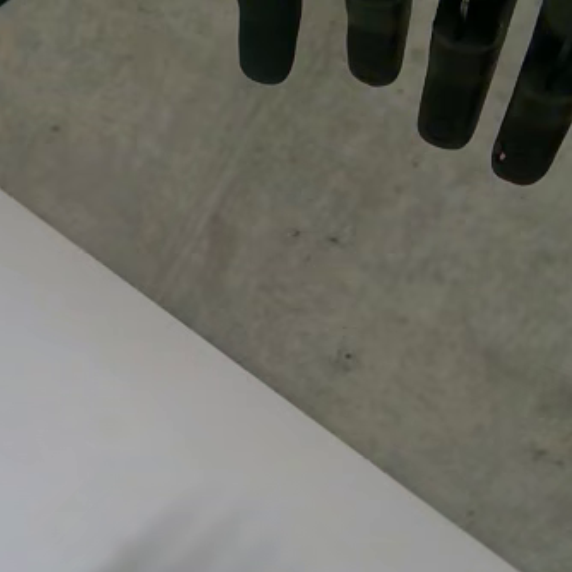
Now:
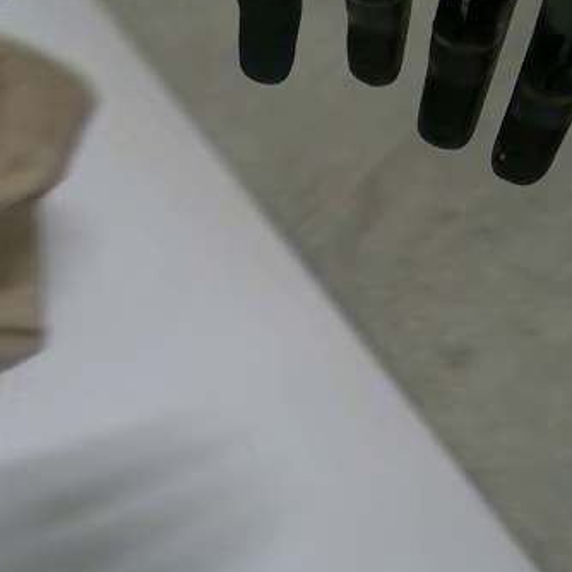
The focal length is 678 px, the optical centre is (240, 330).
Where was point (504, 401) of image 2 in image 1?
[398, 391]
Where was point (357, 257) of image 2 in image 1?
[223, 296]
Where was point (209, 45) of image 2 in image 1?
[22, 129]
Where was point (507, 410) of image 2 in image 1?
[403, 398]
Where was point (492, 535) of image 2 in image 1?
[425, 519]
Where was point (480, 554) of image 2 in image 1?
[420, 542]
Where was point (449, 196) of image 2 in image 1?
[291, 216]
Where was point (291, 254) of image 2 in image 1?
[161, 310]
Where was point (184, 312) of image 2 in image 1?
[68, 401]
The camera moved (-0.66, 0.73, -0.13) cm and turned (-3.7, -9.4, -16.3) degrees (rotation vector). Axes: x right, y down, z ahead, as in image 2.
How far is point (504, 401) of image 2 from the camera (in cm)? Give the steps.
Match in image 1: (398, 391)
Lens distortion: small
Without the rotation = (398, 391) rotated by (3.7, 9.4, 16.3) degrees = (499, 409)
Parallax in y = 409 - 401 = 8 px, too small to triangulate
Depth ≈ 64.9 cm
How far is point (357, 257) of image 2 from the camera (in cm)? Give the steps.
Match in image 1: (223, 296)
Lens distortion: small
Without the rotation = (223, 296) rotated by (3.7, 9.4, 16.3) degrees = (350, 264)
Parallax in x = 350 - 357 = -7 px, too small to triangulate
Depth ≈ 72.0 cm
